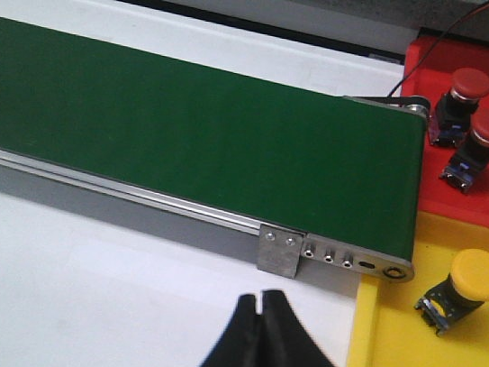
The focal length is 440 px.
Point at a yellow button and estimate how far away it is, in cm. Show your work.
Pixel: (479, 275)
Edge pixels: (479, 249), (479, 300)
Span in pixels = 300 - 249 = 51 px
Real span: about 3.6 cm
Depth = focal length * real span / span in pixels = 440 * 3.6 / 51 = 31.1 cm
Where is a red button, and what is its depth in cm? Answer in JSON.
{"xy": [471, 83], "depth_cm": 41.0}
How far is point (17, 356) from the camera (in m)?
0.330
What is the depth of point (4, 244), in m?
0.382
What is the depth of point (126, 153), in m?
0.353
